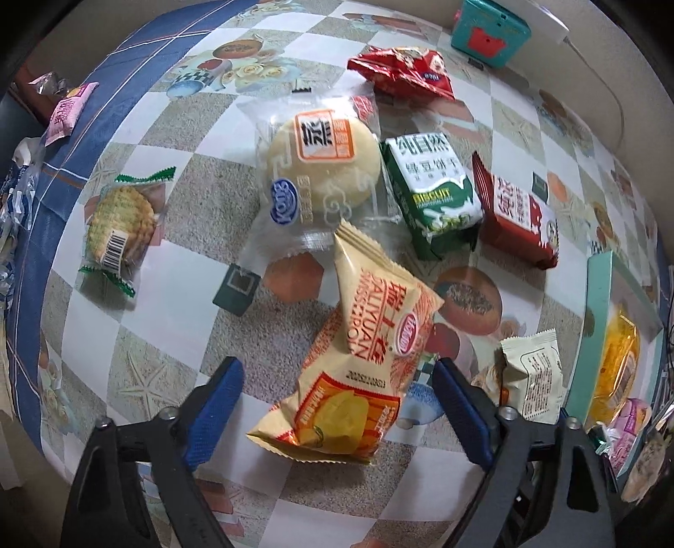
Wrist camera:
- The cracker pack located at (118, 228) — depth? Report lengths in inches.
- It's roughly 4.3 inches from the lens.
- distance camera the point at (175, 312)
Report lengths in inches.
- Maybe 4.9 inches.
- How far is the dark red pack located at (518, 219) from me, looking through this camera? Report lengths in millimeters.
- Somewhere near 122 millimeters.
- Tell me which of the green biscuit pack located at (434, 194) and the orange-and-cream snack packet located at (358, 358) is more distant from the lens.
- It's the green biscuit pack.
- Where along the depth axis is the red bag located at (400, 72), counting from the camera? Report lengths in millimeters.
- Around 117 millimeters.
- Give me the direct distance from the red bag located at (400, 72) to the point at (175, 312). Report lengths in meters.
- Estimated: 0.200 meters.
